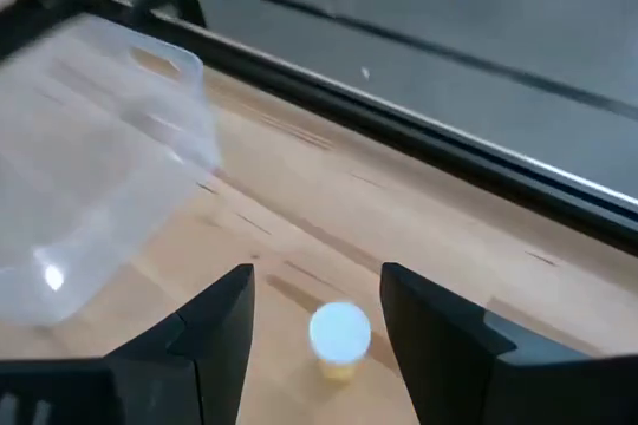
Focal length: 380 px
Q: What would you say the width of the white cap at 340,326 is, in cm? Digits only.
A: 2.6
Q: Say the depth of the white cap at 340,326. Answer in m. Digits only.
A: 0.163
